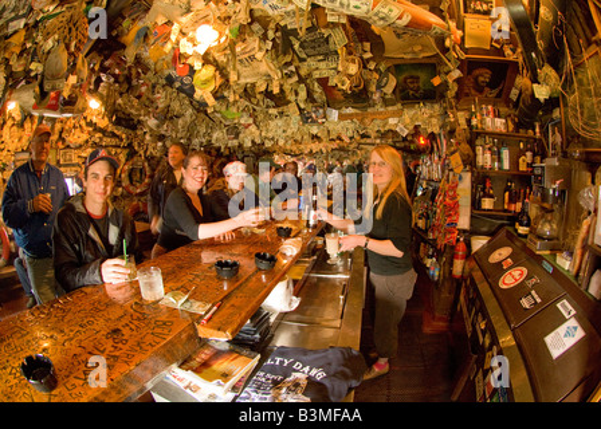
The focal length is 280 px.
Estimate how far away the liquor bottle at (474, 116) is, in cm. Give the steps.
Edges: (475, 102), (473, 130)
Real size ≈ 36.6 cm
Apparent size = √((475 - 473)² + (130 - 102)²) = 28 px
Distance from the camera = focal length · real size / apparent size = 280 · 36.6 / 28 = 366.0 cm
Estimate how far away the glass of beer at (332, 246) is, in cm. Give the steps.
Edges: (331, 232), (332, 264)
Real size ≈ 24.1 cm
Apparent size = √((332 - 331)² + (264 - 232)²) = 32 px
Distance from the camera = focal length · real size / apparent size = 280 · 24.1 / 32 = 210.9 cm
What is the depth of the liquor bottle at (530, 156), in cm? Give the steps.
Edges: (528, 143), (531, 171)
Real size ≈ 35.7 cm
Apparent size = √((531 - 528)² + (171 - 143)²) = 28 px
Distance from the camera = focal length · real size / apparent size = 280 · 35.7 / 28 = 357.0 cm
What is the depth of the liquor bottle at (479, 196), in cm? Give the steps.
Edges: (479, 183), (477, 209)
Real size ≈ 35.6 cm
Apparent size = √((479 - 477)² + (209 - 183)²) = 26 px
Distance from the camera = focal length · real size / apparent size = 280 · 35.6 / 26 = 383.4 cm
